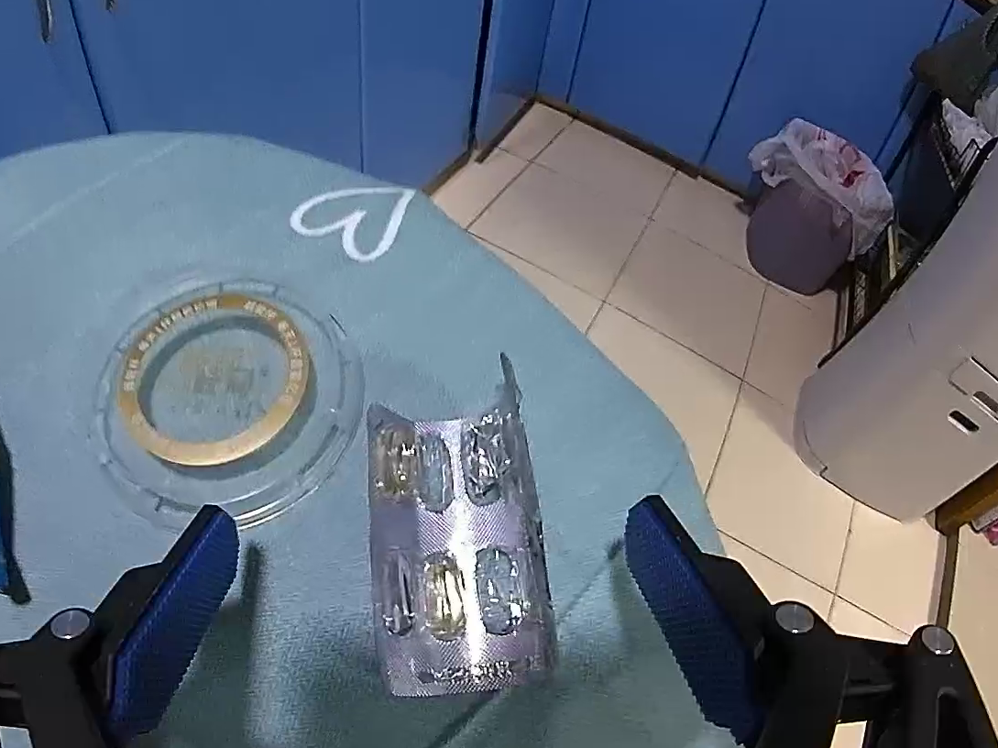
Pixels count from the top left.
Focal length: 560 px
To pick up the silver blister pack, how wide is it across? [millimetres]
Approximately 43 mm
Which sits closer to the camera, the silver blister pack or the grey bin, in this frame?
The silver blister pack
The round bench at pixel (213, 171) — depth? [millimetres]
Approximately 219 mm
